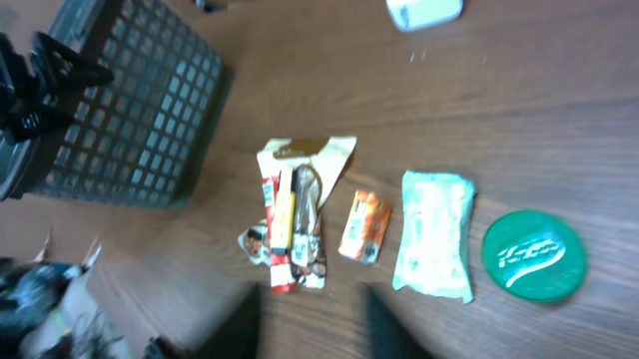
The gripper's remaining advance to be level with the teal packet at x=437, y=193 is 9 in.
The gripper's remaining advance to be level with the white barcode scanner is 16 in.
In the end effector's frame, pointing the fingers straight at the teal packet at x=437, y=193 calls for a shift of 5 in to the right and 3 in down.
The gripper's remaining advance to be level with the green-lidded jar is 5 in.
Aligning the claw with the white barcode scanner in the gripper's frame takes 5 in to the right and 4 in up.
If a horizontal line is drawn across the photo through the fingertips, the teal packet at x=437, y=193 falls above it.
